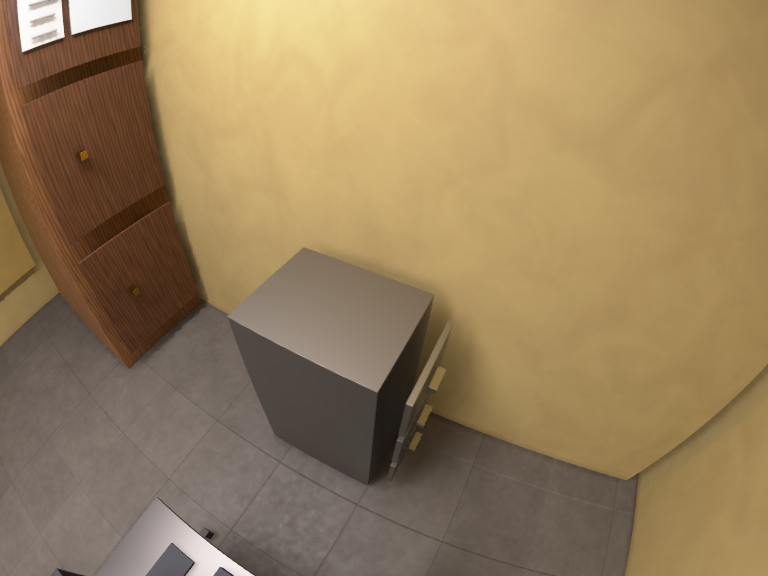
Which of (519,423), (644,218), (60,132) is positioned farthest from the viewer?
(519,423)

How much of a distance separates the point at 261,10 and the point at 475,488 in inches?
120.04

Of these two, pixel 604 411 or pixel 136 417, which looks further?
pixel 136 417

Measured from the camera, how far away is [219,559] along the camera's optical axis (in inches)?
41.97

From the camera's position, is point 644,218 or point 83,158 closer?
point 644,218

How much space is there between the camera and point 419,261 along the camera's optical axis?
1.751 m

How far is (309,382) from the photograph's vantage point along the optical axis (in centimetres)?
145.6

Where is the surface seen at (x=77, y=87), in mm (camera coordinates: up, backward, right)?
(1164, -1262, -1779)

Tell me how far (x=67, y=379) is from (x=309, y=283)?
2.826m

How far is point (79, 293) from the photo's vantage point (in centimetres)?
194.7

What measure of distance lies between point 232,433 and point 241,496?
1.609ft

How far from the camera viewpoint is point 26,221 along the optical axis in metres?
2.137

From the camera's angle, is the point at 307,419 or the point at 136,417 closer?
the point at 307,419

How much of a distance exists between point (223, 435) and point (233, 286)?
120.5 centimetres

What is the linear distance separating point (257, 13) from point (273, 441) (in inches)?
102.37

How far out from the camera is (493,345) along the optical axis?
1.859m

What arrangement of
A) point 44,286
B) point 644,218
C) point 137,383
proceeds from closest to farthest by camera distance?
point 644,218 < point 137,383 < point 44,286

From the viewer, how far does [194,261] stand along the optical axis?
9.346 ft

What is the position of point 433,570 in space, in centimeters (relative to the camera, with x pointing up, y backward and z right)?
(-172.0, -166.1, 30.1)

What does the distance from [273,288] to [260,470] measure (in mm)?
1359

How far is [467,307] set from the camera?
178.6 cm

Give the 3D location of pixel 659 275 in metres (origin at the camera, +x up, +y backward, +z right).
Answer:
(0.053, -1.186, 1.171)

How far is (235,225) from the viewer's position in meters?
2.258
